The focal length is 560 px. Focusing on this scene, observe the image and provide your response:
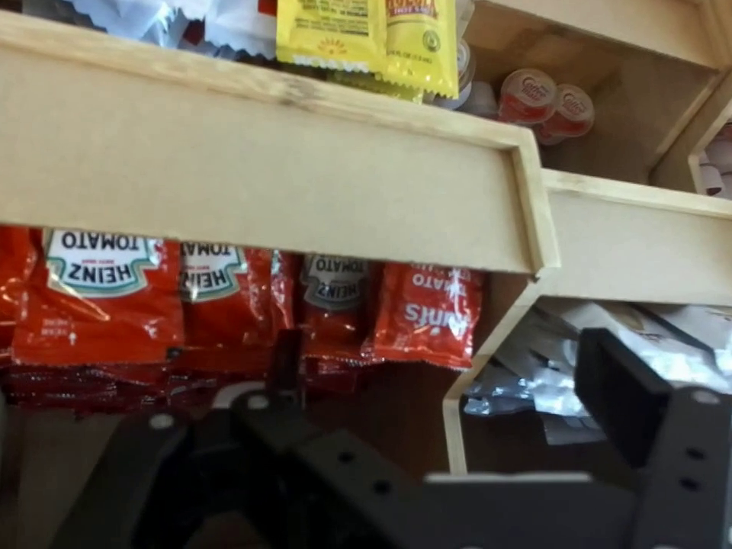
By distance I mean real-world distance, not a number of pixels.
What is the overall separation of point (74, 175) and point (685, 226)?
0.744 feet

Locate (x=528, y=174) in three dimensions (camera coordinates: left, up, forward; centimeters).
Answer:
(-5.0, 3.1, 17.6)

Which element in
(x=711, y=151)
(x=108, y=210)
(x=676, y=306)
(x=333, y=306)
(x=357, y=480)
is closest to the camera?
(x=357, y=480)

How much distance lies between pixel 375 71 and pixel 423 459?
0.143 m

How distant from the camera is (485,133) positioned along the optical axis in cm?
17.5

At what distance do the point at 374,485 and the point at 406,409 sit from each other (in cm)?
14.0

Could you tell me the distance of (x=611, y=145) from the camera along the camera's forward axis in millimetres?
343

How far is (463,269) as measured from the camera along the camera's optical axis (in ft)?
0.536

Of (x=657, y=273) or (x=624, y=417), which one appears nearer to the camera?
(x=624, y=417)

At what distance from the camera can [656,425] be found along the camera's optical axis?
0.128 metres

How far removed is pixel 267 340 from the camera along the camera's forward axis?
0.156 metres

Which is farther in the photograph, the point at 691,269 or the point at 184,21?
the point at 691,269

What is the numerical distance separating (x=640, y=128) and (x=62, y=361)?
1.043 ft

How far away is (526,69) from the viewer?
33.3cm

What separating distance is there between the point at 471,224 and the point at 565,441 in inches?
6.61

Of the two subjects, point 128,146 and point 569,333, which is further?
point 569,333

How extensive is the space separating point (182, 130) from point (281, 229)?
34 mm

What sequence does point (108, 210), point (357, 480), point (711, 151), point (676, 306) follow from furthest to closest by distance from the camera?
point (711, 151)
point (676, 306)
point (108, 210)
point (357, 480)

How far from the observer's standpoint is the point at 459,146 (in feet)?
0.568

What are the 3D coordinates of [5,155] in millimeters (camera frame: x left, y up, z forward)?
(76, 25, 115)

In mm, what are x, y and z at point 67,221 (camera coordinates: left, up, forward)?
(64, 11, 117)

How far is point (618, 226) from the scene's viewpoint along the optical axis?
0.218m

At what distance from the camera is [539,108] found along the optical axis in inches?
13.12
